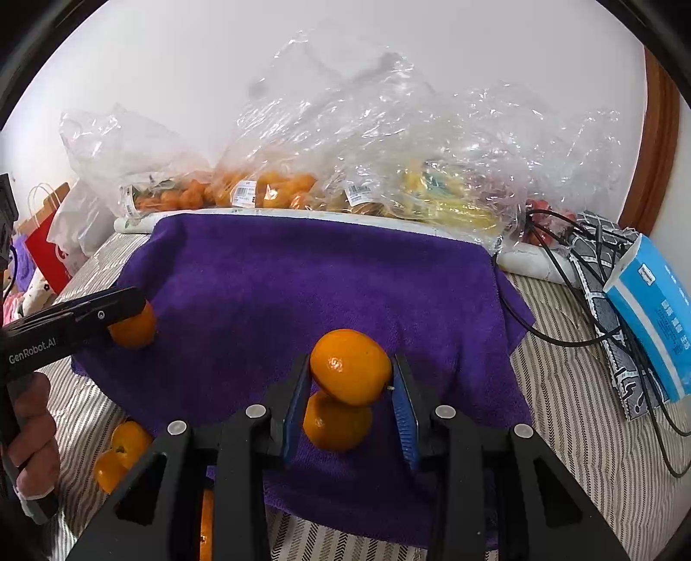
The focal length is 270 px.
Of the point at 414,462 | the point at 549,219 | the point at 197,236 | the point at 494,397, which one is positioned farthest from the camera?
the point at 197,236

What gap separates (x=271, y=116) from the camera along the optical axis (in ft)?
0.927

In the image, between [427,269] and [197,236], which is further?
[197,236]

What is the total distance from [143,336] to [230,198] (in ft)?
0.778

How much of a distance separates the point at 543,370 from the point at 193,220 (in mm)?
369

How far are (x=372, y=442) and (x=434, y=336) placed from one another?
84 mm

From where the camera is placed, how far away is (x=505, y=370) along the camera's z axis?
12.1cm

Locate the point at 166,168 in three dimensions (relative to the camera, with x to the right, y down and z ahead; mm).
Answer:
(-302, -205, 322)

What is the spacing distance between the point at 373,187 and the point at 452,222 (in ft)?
0.292

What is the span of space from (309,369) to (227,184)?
1.140ft

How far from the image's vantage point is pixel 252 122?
0.948 feet

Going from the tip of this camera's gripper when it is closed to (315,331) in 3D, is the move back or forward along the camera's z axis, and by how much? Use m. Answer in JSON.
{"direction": "forward", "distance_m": 0.056}

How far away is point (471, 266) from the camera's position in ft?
0.638

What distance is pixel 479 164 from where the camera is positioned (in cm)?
22.7

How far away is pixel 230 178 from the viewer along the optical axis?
343mm

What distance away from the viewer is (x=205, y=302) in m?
0.208

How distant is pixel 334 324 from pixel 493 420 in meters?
0.124

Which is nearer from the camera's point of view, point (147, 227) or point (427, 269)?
point (427, 269)

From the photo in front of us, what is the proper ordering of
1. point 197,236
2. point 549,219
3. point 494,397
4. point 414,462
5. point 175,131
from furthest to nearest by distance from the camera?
point 175,131
point 197,236
point 549,219
point 494,397
point 414,462

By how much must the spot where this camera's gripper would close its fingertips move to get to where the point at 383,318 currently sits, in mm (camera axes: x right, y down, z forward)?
(22, -19, 62)

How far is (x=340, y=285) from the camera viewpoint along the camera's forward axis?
217 mm

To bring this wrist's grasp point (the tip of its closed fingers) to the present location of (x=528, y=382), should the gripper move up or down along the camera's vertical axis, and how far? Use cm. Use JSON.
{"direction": "down", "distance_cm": 2.6}

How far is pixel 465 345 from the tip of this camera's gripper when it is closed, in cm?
8.0

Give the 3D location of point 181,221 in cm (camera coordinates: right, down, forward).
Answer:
(-19.9, -8.5, 25.8)

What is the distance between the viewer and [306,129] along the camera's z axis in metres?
0.289

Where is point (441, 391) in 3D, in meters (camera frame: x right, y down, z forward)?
(0.054, 0.058, 0.145)

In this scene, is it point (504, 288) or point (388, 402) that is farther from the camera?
point (504, 288)
